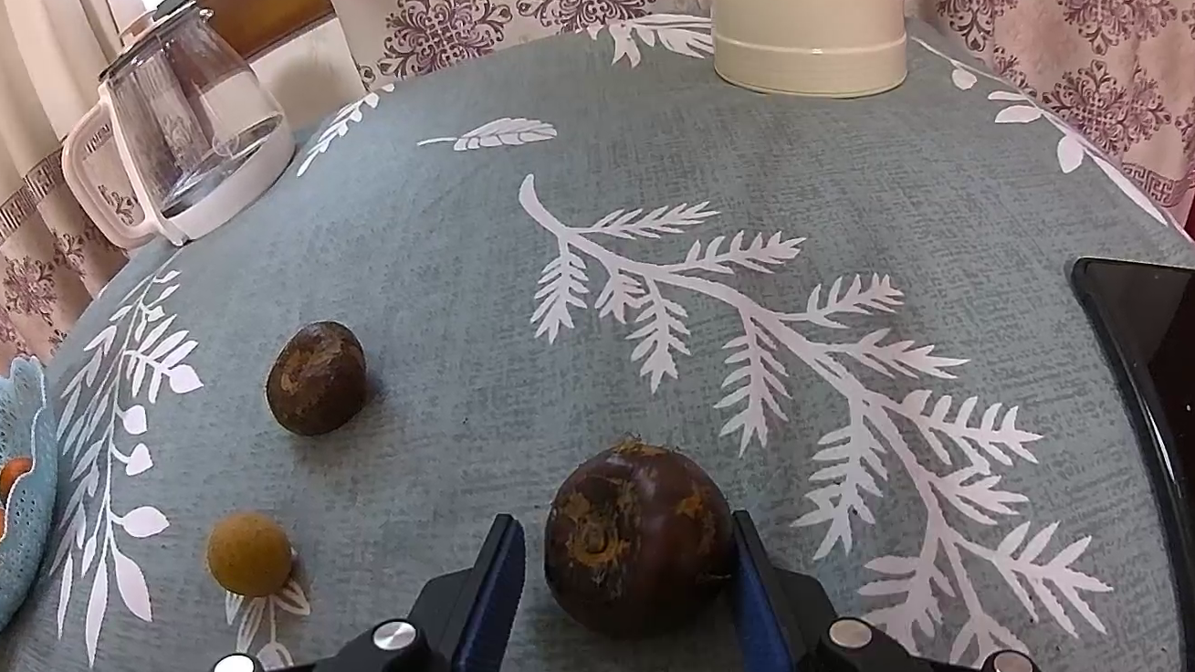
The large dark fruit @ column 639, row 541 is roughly four centimetres across.
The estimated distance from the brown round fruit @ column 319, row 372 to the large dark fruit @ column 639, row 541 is thirteen centimetres.
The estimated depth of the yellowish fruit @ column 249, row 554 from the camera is thirteen centimetres.
